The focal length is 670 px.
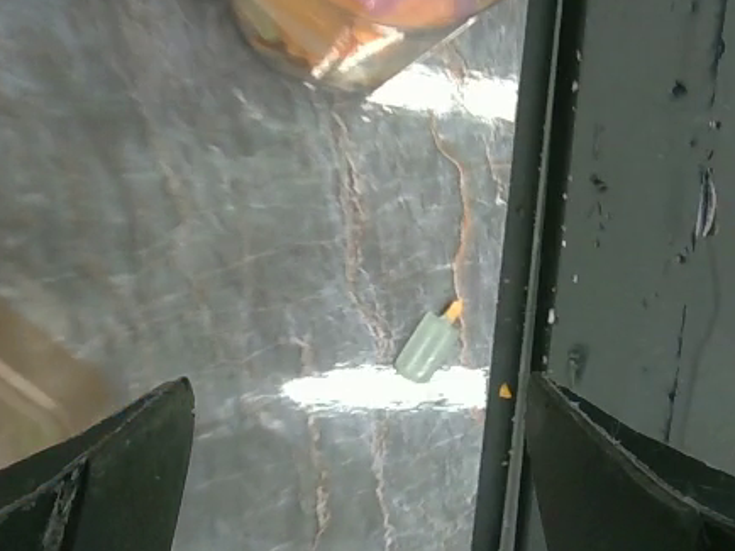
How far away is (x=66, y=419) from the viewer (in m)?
0.222

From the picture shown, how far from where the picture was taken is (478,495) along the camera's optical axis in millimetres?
266

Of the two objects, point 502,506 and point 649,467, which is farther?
point 502,506

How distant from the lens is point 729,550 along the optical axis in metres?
0.065

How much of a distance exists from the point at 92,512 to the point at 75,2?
0.182 meters

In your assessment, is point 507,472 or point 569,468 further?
point 507,472

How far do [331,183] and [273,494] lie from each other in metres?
0.117

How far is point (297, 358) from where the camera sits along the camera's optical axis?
0.243m

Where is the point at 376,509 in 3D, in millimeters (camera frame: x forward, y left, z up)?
(255, -4, -91)

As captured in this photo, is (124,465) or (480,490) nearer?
(124,465)

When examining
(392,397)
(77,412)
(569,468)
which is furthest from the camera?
(392,397)

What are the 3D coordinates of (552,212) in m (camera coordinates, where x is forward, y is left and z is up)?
(0.265, -0.073, 0.025)

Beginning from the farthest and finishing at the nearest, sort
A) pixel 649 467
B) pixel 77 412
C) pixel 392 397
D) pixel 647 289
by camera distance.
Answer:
1. pixel 647 289
2. pixel 392 397
3. pixel 77 412
4. pixel 649 467

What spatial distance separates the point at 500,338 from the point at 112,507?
0.617 feet

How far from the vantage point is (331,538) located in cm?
25.2

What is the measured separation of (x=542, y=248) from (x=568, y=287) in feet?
0.063

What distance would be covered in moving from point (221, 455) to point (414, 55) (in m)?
0.152

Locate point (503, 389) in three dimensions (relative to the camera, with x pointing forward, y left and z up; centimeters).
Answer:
(26.7, -5.5, -4.6)

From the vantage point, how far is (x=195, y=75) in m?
0.227

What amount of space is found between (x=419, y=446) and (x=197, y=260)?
110 millimetres

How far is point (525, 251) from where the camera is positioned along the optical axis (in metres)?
0.265

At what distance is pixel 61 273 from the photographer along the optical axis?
0.221 metres

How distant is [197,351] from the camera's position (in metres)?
0.234
